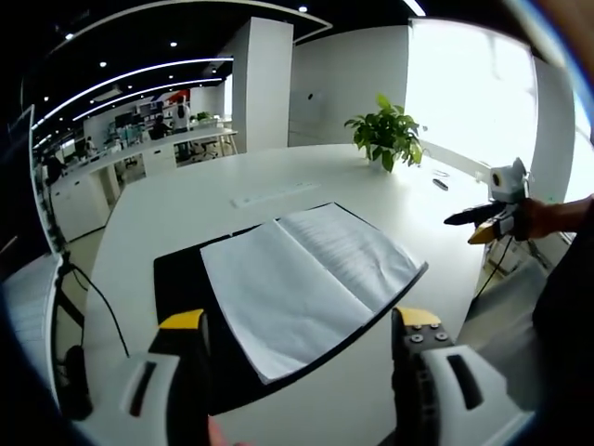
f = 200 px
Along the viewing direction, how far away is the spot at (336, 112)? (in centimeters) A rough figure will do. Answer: It's 270 centimeters away.
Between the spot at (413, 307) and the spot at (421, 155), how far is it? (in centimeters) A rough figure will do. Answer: The distance is about 84 centimeters.
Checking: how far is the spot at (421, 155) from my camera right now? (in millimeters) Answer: Maybe 808 millimeters.
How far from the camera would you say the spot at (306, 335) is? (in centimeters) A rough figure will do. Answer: Close to 23 centimeters.
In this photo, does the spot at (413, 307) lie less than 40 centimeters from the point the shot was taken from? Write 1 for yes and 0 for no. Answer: 1
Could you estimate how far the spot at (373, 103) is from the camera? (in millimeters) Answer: Depth: 2204 millimeters.
